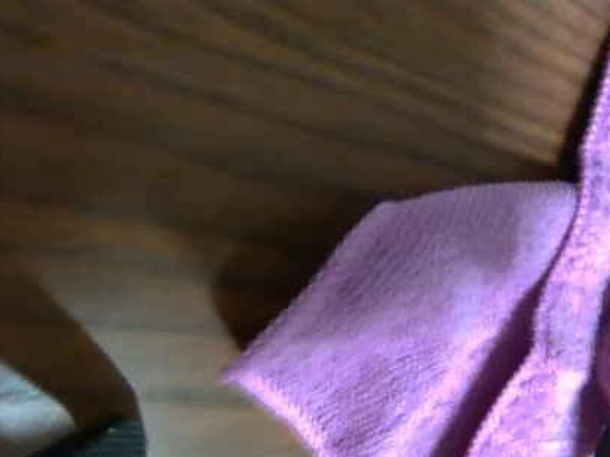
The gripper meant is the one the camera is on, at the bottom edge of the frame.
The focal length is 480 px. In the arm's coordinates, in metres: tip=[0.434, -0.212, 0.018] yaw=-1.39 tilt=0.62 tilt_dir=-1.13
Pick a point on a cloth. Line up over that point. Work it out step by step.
Cloth: at (518, 310)
Where the gripper would land: (315, 399)
Offset right in the image ≈ 0.063 m
Offset up in the image ≈ 0.010 m
Image right, in the arm's axes = (cos(yaw), sin(yaw)) = (cos(-1.39), sin(-1.39)) = (0.180, -0.984)
Image up, in the arm's axes = (-sin(yaw), cos(yaw)) = (0.984, 0.180)
Move = offset right × image right + offset up × image up = 0.063 × (0.180, -0.984) + 0.010 × (0.984, 0.180) = (0.021, -0.060) m
Target = tip + move = (0.434, -0.212) + (0.021, -0.060) = (0.455, -0.272) m
Distance to move = √(0.021² + (-0.060)²) = 0.064 m
Lined up already (within 0.02 m)? 0.064 ≥ 0.02, so no
